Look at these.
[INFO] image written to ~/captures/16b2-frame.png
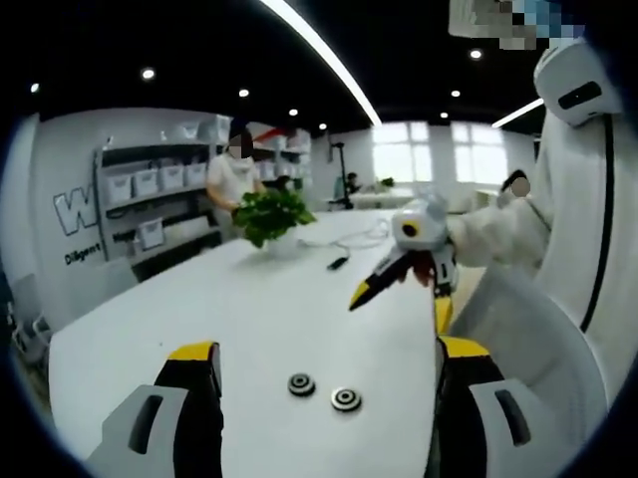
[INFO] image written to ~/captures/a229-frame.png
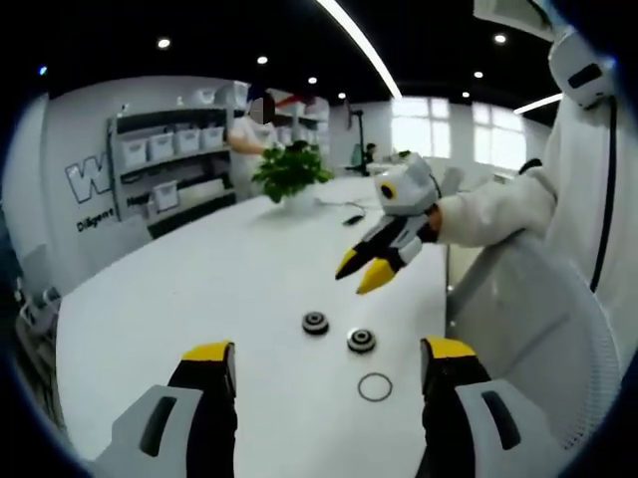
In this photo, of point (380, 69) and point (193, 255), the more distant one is point (380, 69).
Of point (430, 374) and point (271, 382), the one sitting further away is point (271, 382).
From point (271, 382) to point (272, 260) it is 36 cm.
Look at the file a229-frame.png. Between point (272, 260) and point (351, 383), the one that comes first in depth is point (351, 383).
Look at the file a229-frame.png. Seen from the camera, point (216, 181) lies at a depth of 236 cm.
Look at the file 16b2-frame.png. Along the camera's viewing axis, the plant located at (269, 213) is 82 cm out.
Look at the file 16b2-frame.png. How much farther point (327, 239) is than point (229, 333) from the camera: 68 cm.
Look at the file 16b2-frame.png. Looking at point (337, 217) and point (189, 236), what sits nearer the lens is point (337, 217).
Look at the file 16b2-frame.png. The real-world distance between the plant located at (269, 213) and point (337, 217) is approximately 96 cm.
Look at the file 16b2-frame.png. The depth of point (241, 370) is 33 cm.
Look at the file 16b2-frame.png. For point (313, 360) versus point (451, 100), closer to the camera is point (313, 360).
